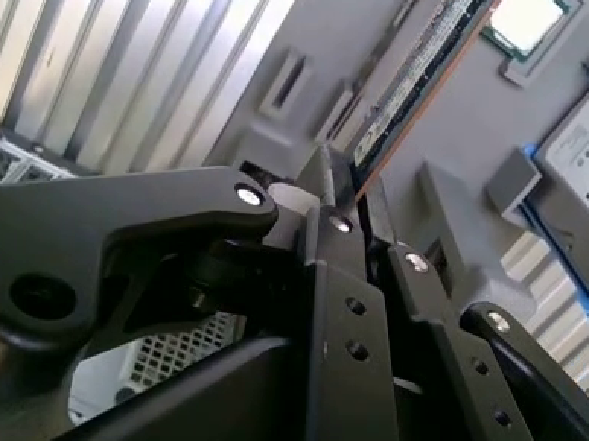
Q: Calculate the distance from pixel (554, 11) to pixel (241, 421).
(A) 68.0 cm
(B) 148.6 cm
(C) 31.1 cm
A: C
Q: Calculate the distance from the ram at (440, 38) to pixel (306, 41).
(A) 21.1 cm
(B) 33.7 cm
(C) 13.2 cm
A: A
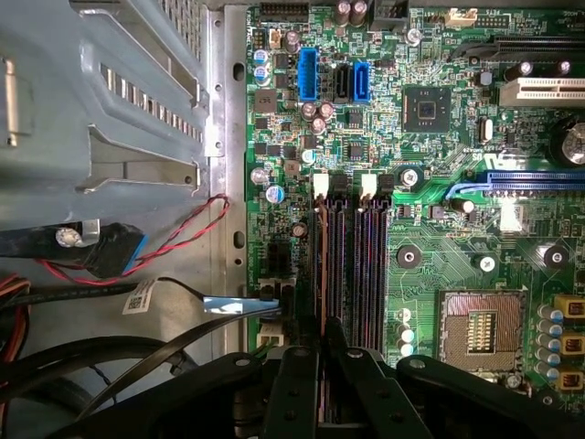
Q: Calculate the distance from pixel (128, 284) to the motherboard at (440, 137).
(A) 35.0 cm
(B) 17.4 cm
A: B
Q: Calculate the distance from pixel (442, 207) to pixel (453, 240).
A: 1.7 cm
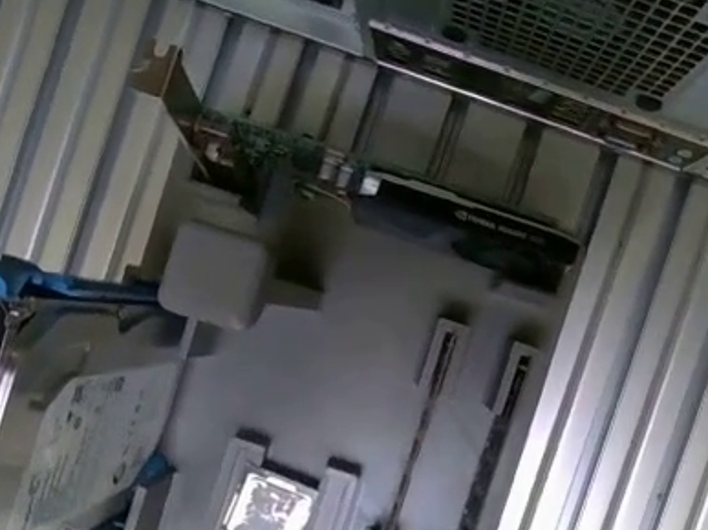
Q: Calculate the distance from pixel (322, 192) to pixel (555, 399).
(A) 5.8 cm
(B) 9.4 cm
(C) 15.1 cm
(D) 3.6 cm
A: C
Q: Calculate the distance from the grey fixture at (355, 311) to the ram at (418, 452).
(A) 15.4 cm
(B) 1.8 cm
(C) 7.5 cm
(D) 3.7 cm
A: C
